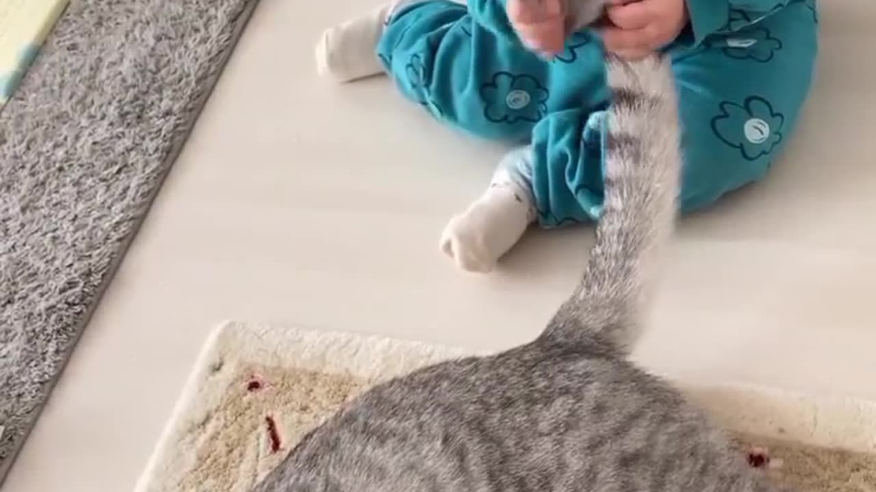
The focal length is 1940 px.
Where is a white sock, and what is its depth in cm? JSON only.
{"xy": [488, 225], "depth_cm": 163.4}
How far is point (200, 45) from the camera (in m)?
1.90
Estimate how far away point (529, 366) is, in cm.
138.2
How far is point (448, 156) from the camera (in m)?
1.75
